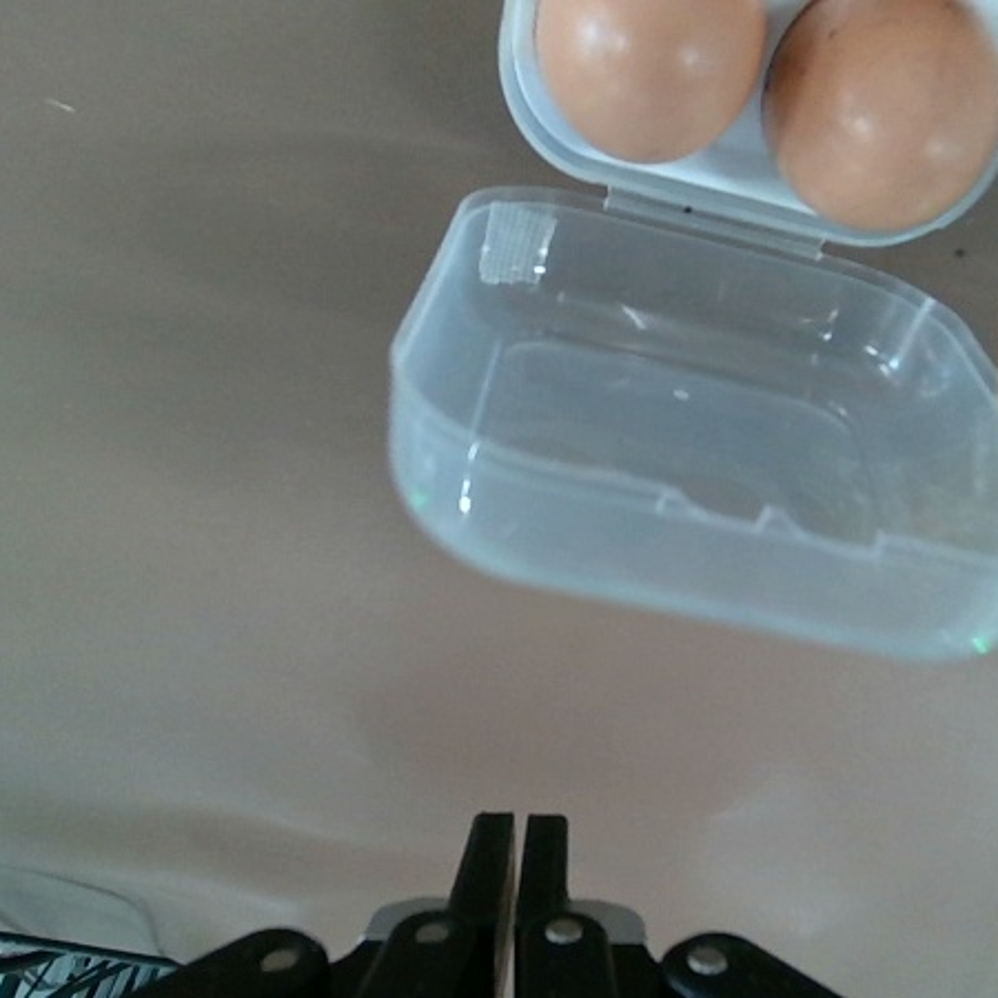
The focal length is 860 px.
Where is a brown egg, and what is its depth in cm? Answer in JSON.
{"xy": [650, 78], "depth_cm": 14.6}
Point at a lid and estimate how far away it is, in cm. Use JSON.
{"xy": [662, 409], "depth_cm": 21.1}
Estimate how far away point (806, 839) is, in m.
0.439
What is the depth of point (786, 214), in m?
0.182
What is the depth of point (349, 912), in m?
0.546
